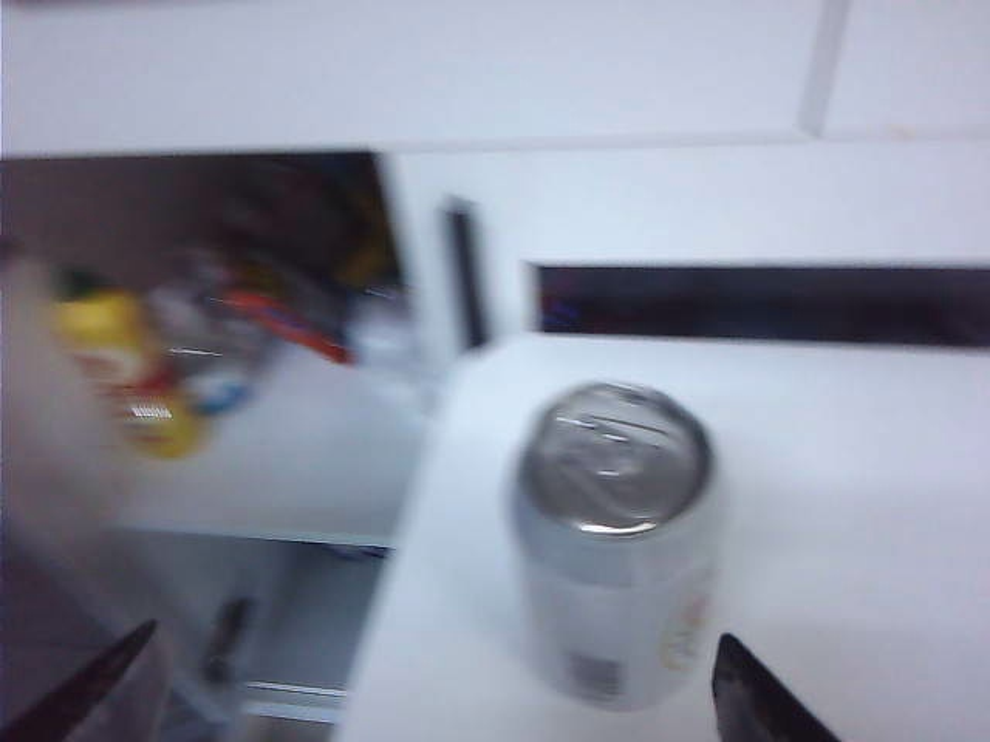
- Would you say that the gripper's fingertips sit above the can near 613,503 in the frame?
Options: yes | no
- no
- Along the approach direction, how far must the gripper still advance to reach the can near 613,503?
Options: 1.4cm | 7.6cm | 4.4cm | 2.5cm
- 7.6cm
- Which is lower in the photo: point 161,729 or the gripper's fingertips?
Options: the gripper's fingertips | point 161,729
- point 161,729
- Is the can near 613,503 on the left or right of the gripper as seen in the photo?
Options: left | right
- right
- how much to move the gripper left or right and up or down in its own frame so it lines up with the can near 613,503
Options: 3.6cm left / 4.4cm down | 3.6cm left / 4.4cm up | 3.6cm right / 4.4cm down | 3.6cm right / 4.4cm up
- 3.6cm right / 4.4cm down
